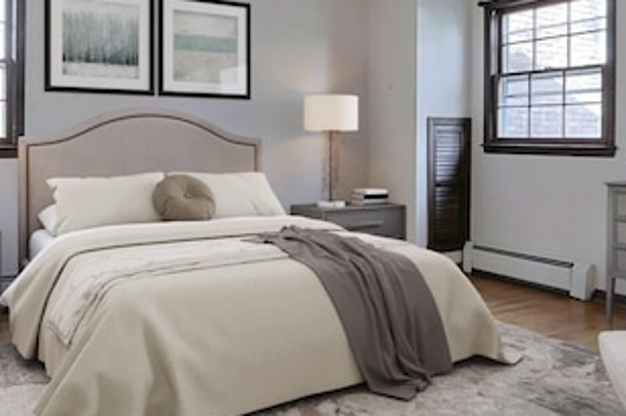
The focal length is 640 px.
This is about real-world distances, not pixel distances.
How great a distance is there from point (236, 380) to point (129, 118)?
2504 mm

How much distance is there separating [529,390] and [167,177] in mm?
2425

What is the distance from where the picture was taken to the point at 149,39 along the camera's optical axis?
4.71m

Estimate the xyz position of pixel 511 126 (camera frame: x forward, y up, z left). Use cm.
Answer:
(553, 71, -167)

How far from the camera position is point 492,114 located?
562 cm

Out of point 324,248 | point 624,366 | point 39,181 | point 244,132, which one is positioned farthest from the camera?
point 244,132

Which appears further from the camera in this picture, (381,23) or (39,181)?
(381,23)

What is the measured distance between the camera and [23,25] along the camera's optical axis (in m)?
4.21

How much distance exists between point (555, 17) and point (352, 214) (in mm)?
2241

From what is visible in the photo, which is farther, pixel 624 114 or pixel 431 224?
pixel 431 224

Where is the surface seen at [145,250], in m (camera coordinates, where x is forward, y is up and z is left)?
(3.21, -0.21, 0.85)

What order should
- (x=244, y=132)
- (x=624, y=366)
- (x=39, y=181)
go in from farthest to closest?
(x=244, y=132)
(x=39, y=181)
(x=624, y=366)

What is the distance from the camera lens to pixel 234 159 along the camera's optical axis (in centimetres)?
503

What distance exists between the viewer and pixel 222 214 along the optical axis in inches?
167

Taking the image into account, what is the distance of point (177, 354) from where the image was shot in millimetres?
2559

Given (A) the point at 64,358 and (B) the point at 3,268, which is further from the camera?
(B) the point at 3,268

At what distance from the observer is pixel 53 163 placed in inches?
168

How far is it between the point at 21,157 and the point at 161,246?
5.11ft

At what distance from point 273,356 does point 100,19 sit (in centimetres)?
297

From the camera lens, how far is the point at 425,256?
3.47m

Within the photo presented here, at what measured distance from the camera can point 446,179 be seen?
5.65 m

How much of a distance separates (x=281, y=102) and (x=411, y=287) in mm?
2623

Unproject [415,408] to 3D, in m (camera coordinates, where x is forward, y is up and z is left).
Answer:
(2.92, -0.86, -0.44)
